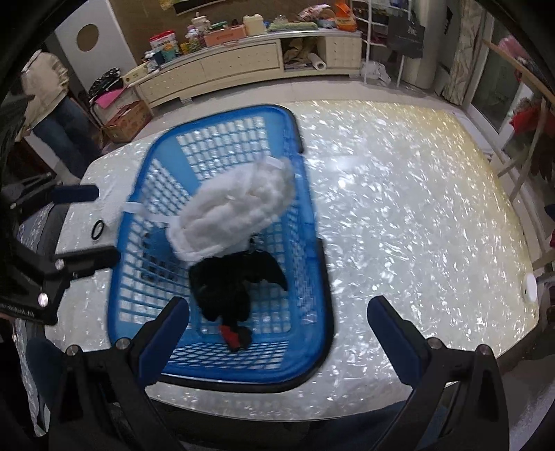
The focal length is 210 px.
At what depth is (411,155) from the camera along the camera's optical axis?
32.8 cm

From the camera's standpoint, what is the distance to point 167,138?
8.80 inches

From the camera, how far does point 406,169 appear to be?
12.41 inches

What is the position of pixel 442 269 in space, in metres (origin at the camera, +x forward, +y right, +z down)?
(0.236, 0.234, 0.048)

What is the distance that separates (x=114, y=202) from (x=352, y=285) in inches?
17.59

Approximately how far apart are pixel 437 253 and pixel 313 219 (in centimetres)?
23.5

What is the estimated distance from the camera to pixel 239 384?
0.342 ft

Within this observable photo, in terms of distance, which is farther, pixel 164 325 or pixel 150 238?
pixel 150 238

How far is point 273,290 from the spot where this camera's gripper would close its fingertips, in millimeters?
131

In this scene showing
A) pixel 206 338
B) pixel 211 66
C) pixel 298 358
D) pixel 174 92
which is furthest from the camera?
pixel 174 92

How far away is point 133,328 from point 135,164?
0.442 m

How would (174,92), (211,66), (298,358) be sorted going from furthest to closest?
(174,92) > (211,66) > (298,358)

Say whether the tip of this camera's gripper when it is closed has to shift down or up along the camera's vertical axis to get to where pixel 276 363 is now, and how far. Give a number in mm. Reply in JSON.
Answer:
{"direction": "down", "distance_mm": 50}

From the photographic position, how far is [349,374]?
0.666 ft

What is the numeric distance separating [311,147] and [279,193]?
19.3 cm

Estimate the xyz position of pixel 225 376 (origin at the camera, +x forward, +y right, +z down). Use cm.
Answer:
(10.7, -3.3, 8.7)

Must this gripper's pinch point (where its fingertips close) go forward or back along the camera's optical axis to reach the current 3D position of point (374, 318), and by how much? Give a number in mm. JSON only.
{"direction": "back", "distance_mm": 32}

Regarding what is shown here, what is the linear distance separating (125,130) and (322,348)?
1.828 meters

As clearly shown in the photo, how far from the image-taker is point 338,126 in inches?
14.86

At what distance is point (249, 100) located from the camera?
1218 mm

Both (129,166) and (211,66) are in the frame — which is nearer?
(129,166)

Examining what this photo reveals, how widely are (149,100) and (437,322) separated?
2038mm

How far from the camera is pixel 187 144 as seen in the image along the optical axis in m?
0.241

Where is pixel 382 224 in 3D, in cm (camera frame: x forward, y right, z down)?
(27.9, 14.7, -1.6)

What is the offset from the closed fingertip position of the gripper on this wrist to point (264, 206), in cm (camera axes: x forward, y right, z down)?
(8.2, -1.5, -6.5)

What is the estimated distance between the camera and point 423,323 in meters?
0.212
